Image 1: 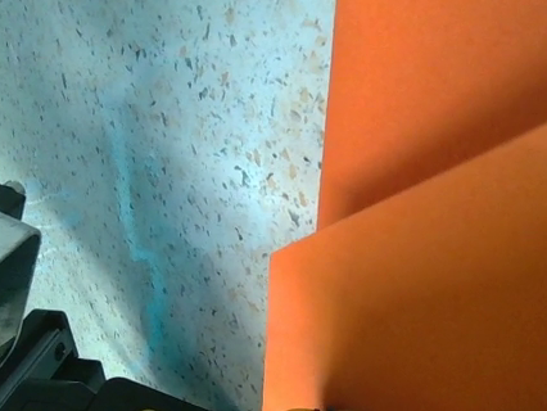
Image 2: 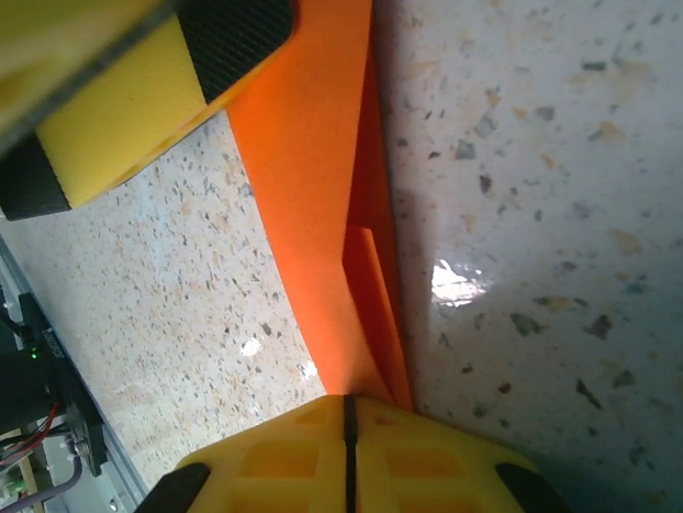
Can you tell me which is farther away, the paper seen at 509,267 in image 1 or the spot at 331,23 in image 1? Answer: The spot at 331,23 in image 1.
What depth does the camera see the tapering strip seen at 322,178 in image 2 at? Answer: Around 0.081 m.
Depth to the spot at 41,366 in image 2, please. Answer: Around 0.360 m.
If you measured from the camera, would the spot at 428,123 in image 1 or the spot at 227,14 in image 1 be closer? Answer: The spot at 428,123 in image 1.
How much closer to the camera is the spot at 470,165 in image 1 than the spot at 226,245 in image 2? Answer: 0.058 m.
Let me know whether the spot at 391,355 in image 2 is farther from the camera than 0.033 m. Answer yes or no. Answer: Yes.
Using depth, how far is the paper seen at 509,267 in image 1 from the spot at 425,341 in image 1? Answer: Around 0.018 m.
